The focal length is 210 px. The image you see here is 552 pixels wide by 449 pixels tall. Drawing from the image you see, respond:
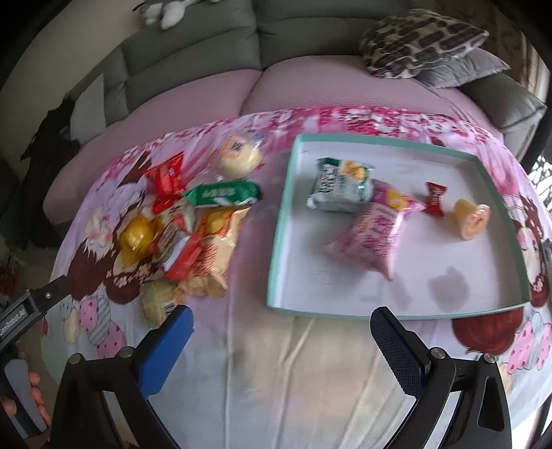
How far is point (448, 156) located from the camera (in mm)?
234

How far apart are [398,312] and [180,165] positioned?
0.338 m

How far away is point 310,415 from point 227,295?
0.140 meters

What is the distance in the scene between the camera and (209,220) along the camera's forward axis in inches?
9.02

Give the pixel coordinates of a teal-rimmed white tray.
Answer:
[398,138]

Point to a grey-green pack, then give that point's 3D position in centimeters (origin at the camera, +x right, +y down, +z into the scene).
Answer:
(341, 185), at (6.8, -4.2, 21.5)

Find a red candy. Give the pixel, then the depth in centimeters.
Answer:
(435, 199), 19.7 centimeters

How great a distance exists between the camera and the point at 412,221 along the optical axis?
0.203 meters

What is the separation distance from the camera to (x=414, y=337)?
6.7 cm

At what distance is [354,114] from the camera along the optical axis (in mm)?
344

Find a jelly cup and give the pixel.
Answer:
(473, 216)

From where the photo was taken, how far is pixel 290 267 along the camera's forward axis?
0.669 feet

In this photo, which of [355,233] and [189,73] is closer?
[355,233]

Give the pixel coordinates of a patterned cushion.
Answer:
(419, 40)

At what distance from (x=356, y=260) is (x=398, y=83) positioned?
1.753ft

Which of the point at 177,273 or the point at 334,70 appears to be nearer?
the point at 177,273

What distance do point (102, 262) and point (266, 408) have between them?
32.0 cm

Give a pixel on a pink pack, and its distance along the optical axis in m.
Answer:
(374, 235), 0.166 m

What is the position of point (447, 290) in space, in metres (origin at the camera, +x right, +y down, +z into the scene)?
(0.171, 0.061, 0.153)

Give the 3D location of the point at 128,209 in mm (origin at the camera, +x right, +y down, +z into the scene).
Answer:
(-256, -32, 308)

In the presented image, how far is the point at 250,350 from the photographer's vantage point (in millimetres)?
167

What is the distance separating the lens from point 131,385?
0.136 ft

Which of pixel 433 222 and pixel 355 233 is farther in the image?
pixel 433 222
